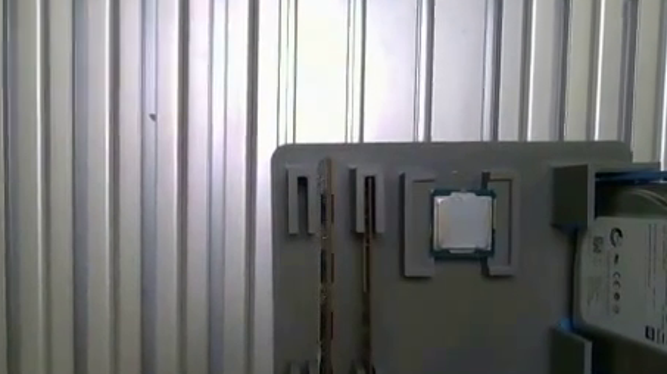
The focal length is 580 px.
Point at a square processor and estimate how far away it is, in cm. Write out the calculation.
Location: (463, 214)
Edge pixels: (463, 190), (463, 258)
Size in the image = 258 − 190 = 68 px
Physical size ≈ 3.7 cm
Depth = focal length × physical size / size in the image = 580 × 3.7 / 68 = 31.6 cm
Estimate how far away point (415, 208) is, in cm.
32.0
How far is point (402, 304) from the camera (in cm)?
33.2
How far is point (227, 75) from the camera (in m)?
0.33
